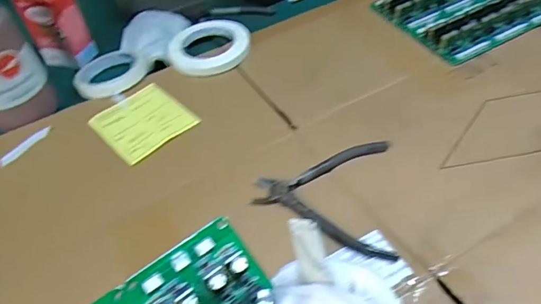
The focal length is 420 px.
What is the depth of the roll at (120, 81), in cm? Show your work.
Edges: (78, 92), (143, 58)
Real size across the line of sight ≈ 10.2 cm
Size in pixels = √((143 - 78)² + (92 - 58)²) = 73 px
Depth = focal length · real size / size in pixels = 420 · 10.2 / 73 = 58.7 cm
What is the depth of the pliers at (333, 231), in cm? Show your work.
Edges: (256, 180), (398, 259)
Real size across the line of sight ≈ 16.1 cm
Size in pixels = √((398 - 256)² + (259 - 180)²) = 162 px
Depth = focal length · real size / size in pixels = 420 · 16.1 / 162 = 41.7 cm
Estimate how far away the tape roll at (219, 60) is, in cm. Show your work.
Edges: (167, 58), (250, 38)
Real size across the line of sight ≈ 12.2 cm
Size in pixels = √((250 - 167)² + (58 - 38)²) = 85 px
Depth = focal length · real size / size in pixels = 420 · 12.2 / 85 = 60.3 cm
